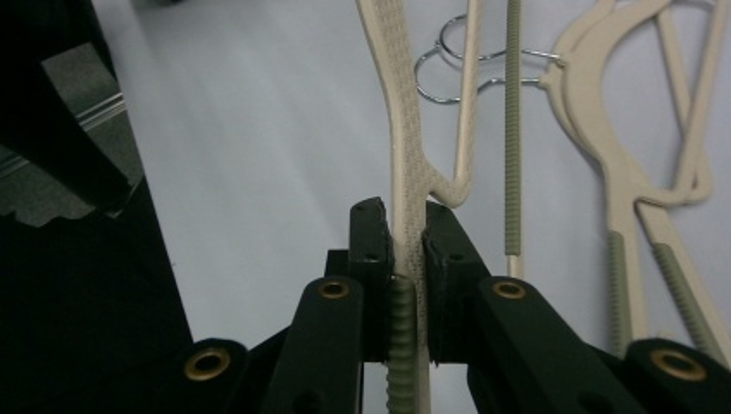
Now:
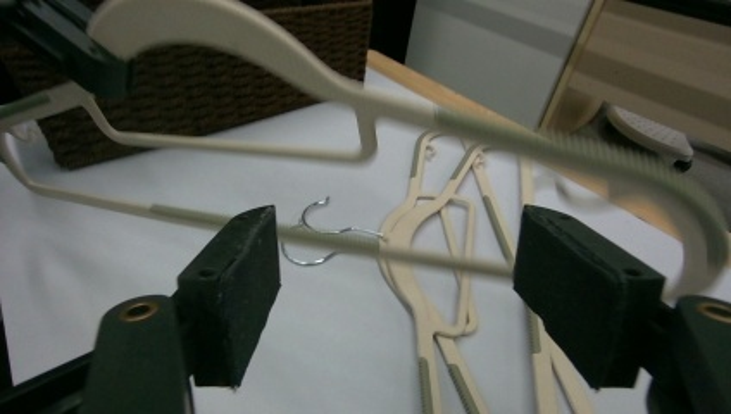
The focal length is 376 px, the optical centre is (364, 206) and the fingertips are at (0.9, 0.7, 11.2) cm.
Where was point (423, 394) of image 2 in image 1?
[614, 280]
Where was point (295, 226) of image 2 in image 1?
[431, 52]
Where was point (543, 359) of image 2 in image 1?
out of view
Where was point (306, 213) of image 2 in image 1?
[444, 31]
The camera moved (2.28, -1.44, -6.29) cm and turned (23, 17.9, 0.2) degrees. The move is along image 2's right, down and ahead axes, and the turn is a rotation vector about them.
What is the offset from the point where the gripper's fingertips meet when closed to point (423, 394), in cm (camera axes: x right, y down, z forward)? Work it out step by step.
Same point in image 1: (614, 280)
Lens distortion: small
Without the rotation = (614, 280) rotated by (-23, -17.9, -0.2) degrees = (495, 434)
Shift in x = 495 - 423 = 72 px
Pixels from centre = 495 - 364 = 131 px
Depth = (focal length × move right - pixels from centre × move ahead) / shift = (376 × 2.28 - 131 × (-6.29)) / 72 = (857.28 - (-823.99)) / 72 = 1681.27 / 72 = 23.4 cm
Right of the camera = (x - centre x) × depth / focal length = (423 - 364) × 23.4 / 376 = 3.7 cm
Down from the camera = (y - centre y) × depth / focal length = (394 - 206) × 23.4 / 376 = 11.7 cm
From the fingertips = (right, down, depth) - fingertips = (3.7, 11.7, 23.4) - (0.9, 0.7, 11.2) = (2.8, 11.0, 12.2) cm
If I closed now, would that point be between the fingertips? no
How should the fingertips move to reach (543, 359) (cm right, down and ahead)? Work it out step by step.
Same point in image 1: out of view, so can't triangulate
Estimated depth ≈ 25.6 cm
Right of the camera = (x - centre x) × depth / focal length = (543 - 364) × 25.6 / 376 = 12.2 cm
Down from the camera = (y - centre y) × depth / focal length = (359 - 206) × 25.6 / 376 = 10.4 cm
From the fingertips = (right, down, depth) - fingertips = (12.2, 10.4, 25.6) - (0.9, 0.7, 11.2) = (11.3, 9.7, 14.4) cm
If I closed now, would that point be between the fingertips? no
